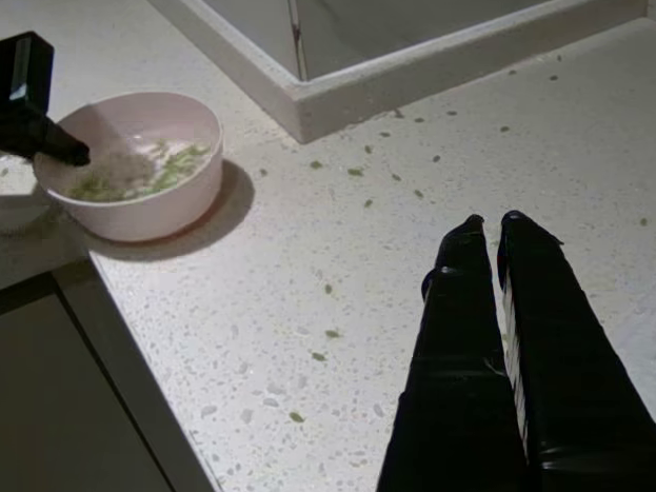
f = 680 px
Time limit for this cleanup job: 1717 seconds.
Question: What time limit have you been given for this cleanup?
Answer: 1717 seconds

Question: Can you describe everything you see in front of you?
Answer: A pale speckled countertop has small green pieces scattered over it, and a pinkish bowl holding more green bits sits near its edge on the left. A black gripper reaches in from the lower right, and another dark object extends over the bowl from the left. A raised ledge with a corner runs along the back.

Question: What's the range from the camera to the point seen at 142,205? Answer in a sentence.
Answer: It's 452 mm away.

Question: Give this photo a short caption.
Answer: Green bits scattered across a speckled countertop

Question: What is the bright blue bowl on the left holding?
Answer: The bowl is pale pink, not blue; it holds green bits.

